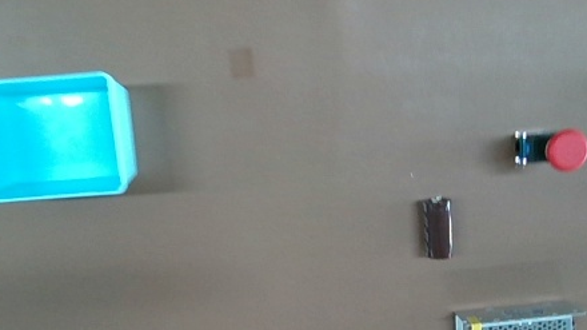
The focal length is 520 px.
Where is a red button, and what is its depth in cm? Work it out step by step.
Location: (568, 147)
Edges: (553, 165), (583, 134)
Size in the image = √((583 - 553)² + (165 - 134)²) = 43 px
Real size ≈ 3.8 cm
Depth = focal length × real size / size in the image = 520 × 3.8 / 43 = 46.0 cm
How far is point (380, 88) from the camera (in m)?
0.53
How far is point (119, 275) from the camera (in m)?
0.57
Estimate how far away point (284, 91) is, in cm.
53.2
